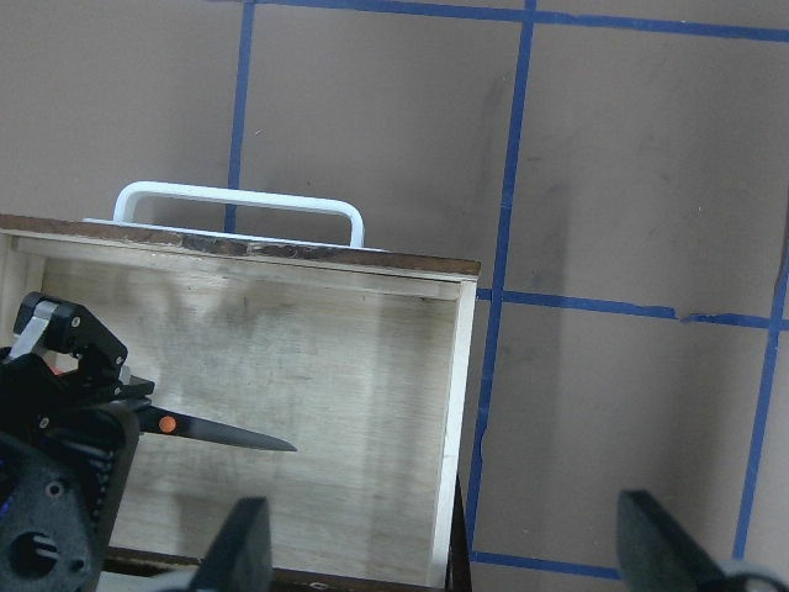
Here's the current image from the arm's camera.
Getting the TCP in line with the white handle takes 7.3 in to the left and 4.3 in up.
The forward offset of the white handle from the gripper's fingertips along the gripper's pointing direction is 9.3 in.
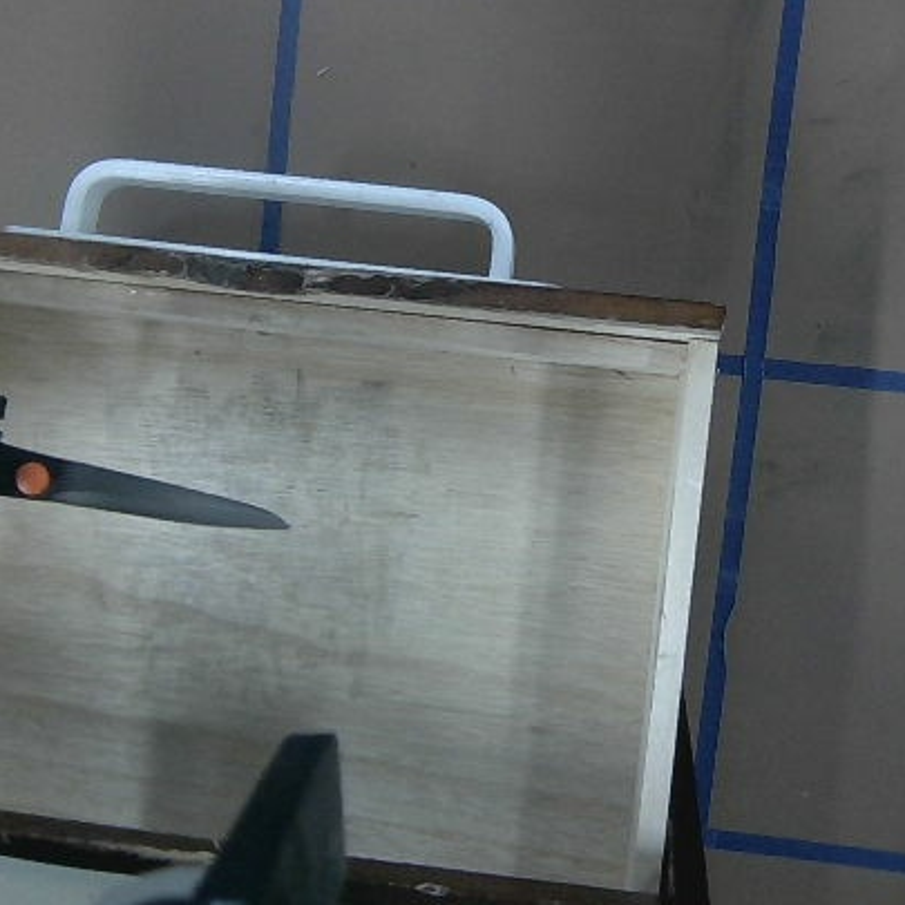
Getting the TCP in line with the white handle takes 7.4 in to the left and 4.3 in up.
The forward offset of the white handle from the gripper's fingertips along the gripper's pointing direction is 9.3 in.
